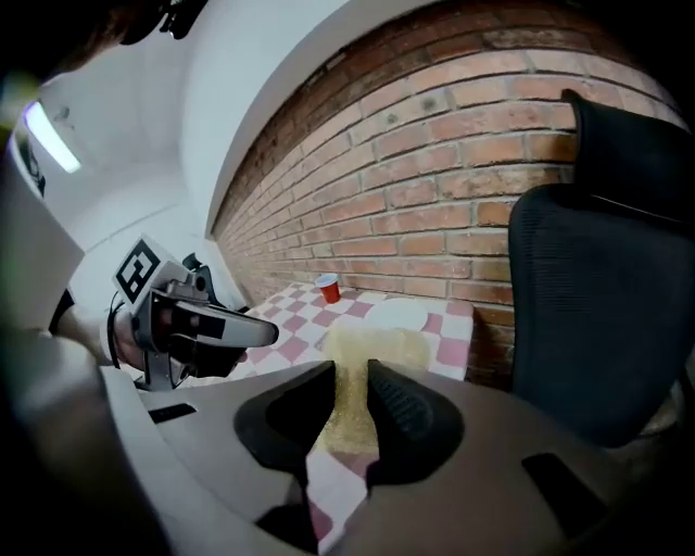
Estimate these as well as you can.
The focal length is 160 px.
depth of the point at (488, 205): 254 mm.
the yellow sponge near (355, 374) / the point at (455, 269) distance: 365 mm.
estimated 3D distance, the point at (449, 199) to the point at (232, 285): 3108 mm.
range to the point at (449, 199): 298 mm.
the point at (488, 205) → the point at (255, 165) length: 952 mm.
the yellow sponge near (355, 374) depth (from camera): 110 mm.
